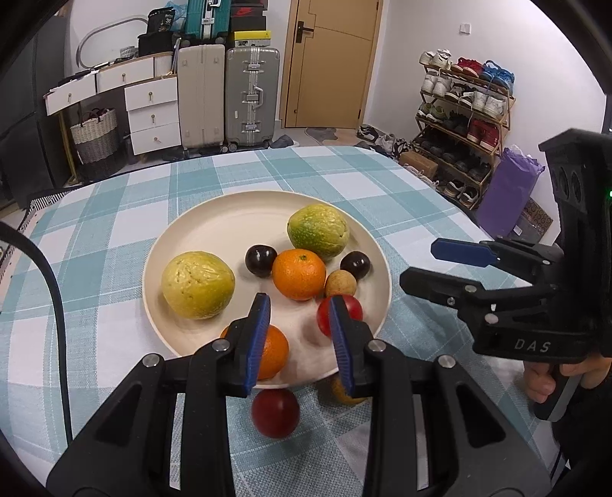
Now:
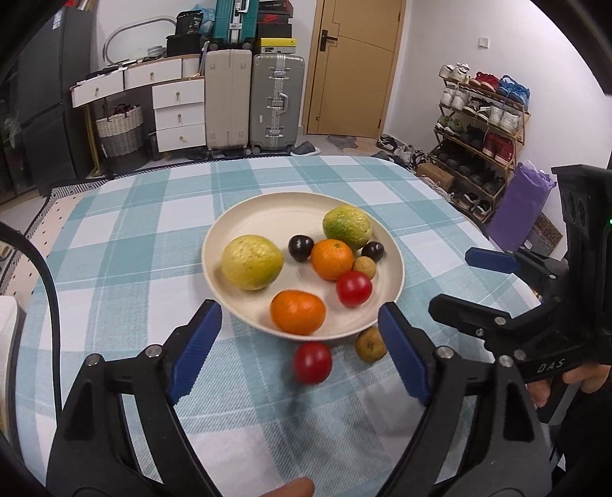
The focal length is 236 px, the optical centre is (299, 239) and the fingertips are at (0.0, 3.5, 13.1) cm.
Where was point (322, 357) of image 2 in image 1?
[285, 411]
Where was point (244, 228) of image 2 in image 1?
[198, 237]
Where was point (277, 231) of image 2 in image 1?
[235, 239]
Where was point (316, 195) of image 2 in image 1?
[283, 193]
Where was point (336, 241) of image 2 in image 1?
[302, 251]
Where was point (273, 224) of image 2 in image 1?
[232, 231]
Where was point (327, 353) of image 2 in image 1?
[292, 400]
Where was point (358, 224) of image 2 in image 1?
[331, 228]
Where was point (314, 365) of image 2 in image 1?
[274, 420]
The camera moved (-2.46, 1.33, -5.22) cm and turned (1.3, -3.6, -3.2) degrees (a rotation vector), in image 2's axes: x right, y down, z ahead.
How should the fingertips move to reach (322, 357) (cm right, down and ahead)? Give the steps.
In image 1: (285, 411)
Lens distortion: too large to triangulate
Depth ≈ 16.2 cm
Right of the camera ≈ 1.7 cm
Down from the camera ≈ 9.0 cm
Offset = (right, down, depth) - fingertips = (1.7, 9.0, 16.2) - (0.0, 3.5, 13.1) = (1.7, 5.5, 3.1) cm
Between the fingers? no
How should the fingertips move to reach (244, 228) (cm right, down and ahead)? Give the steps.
In image 1: (198, 237)
Lens distortion: too large to triangulate
Depth ≈ 29.8 cm
Right of the camera ≈ -7.1 cm
Down from the camera ≈ -1.5 cm
Offset = (right, down, depth) - fingertips = (-7.1, -1.5, 29.8) - (0.0, 3.5, 13.1) = (-7.1, -5.0, 16.7) cm
Between the fingers? no
